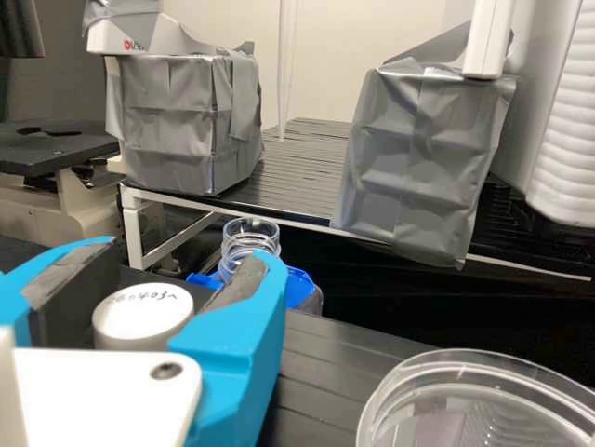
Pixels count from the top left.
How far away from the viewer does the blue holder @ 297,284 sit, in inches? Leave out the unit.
10.2
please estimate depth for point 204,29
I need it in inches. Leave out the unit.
35.8
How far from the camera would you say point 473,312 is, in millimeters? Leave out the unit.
482
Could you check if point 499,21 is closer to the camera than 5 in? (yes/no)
No
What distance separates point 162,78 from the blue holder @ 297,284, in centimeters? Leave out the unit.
20.0
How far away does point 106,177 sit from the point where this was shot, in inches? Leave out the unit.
17.5
